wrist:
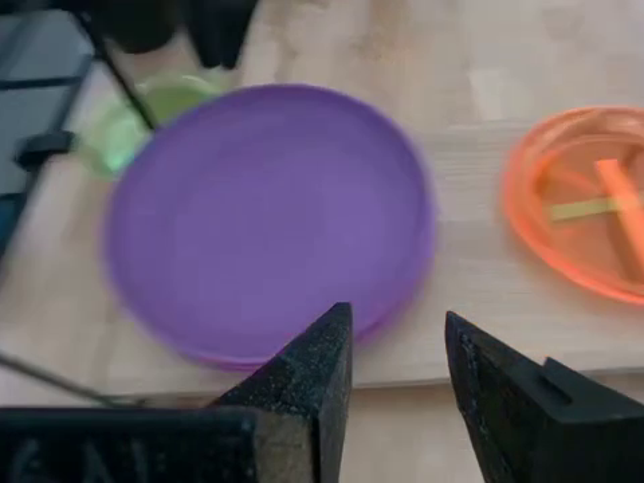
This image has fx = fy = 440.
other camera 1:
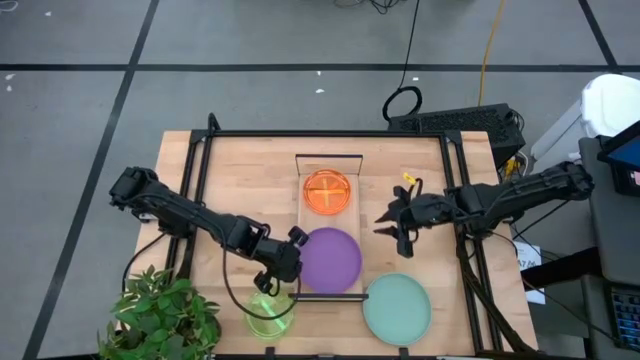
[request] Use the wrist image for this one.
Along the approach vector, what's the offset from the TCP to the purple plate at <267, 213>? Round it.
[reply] approximately 7 inches
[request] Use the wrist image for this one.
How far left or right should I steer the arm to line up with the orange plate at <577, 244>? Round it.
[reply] 5 inches to the right
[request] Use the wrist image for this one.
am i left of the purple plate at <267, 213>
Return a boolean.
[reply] false
